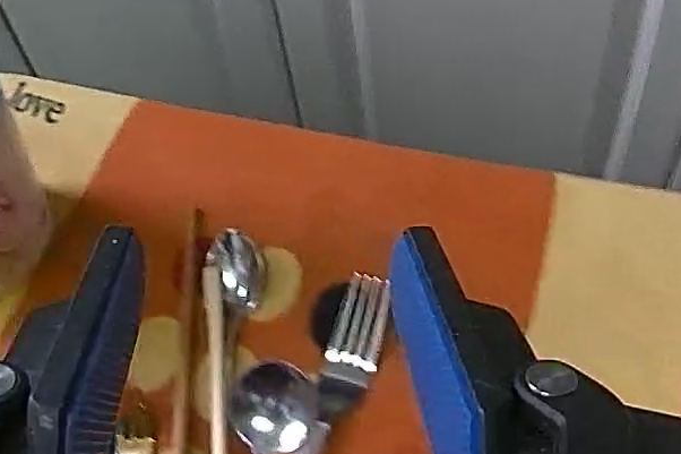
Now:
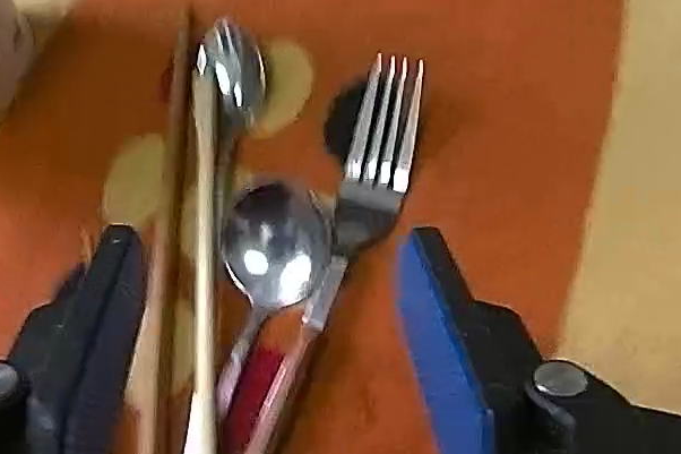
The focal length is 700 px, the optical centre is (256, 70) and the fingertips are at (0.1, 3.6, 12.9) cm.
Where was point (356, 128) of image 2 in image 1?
[337, 325]
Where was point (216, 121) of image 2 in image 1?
[224, 310]
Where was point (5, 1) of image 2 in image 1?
[34, 183]
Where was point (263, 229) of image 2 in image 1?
[265, 401]
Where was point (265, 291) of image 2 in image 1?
[265, 444]
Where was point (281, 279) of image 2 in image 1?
[279, 437]
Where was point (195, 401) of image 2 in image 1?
out of view
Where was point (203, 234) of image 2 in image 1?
[215, 399]
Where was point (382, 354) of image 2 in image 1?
out of view
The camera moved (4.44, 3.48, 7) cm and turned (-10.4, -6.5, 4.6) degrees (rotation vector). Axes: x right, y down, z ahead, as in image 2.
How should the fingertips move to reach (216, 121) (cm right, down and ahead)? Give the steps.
In image 1: (224, 310)
Lens distortion: small
With the camera's turn undone = (224, 310) rotated by (10.4, 6.5, -4.6) degrees = (317, 174)
Parallax in x = 317 - 216 = 101 px
Pixels from centre = 317 - 256 = 61 px
Depth = (focal length × move right - pixels from centre × move ahead) / parallax = (700 × 4.44 - 61 × 7) / 101 = (3108 - 427) / 101 = 2681 / 101 = 26.5 cm
Right of the camera = (x - centre x) × depth / focal length = (216 - 256) × 26.5 / 700 = -1.5 cm
Down from the camera = (y - centre y) × depth / focal length = (121 - 70) × 26.5 / 700 = 1.9 cm
Offset = (right, down, depth) - fingertips = (-1.5, 1.9, 26.5) - (0.1, 3.6, 12.9) = (-1.6, -1.7, 13.6) cm
Is that point where the fingertips would close? no
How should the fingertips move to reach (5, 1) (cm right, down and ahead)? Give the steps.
In image 1: (34, 183)
Lens distortion: small
With the camera's turn undone = (34, 183) rotated by (10.4, 6.5, -4.6) degrees = (126, 67)
Parallax in x = 126 - 5 = 121 px
Pixels from centre = 126 - 256 = -130 px
Depth = (focal length × move right - pixels from centre × move ahead) / parallax = (700 × 4.44 - (-130) × 7) / 121 = (3108 - (-910)) / 121 = 4018 / 121 = 33.2 cm
Right of the camera ≈ -12.6 cm
Down from the camera ≈ -3.4 cm
Offset = (right, down, depth) - fingertips = (-12.6, -3.4, 33.2) - (0.1, 3.6, 12.9) = (-12.7, -7.0, 20.3) cm
Is that point where the fingertips would close? no
